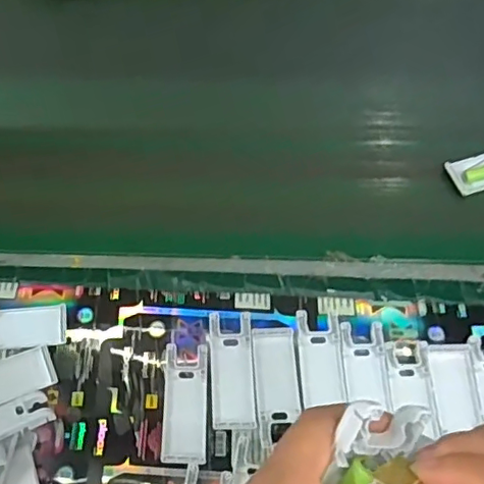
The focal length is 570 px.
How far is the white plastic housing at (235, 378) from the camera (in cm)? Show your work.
Edge pixels: (217, 312), (222, 429)
Real size ~ 10.9 cm
Apparent size = sqrt((222 - 217)**2 + (429 - 312)**2) = 117 px
Depth = focal length * real size / apparent size = 570 * 10.9 / 117 = 53.1 cm
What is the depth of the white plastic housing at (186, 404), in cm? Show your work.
Edge pixels: (173, 343), (169, 463)
Real size ~ 11.1 cm
Apparent size = sqrt((173 - 169)**2 + (463 - 343)**2) = 120 px
Depth = focal length * real size / apparent size = 570 * 11.1 / 120 = 52.7 cm
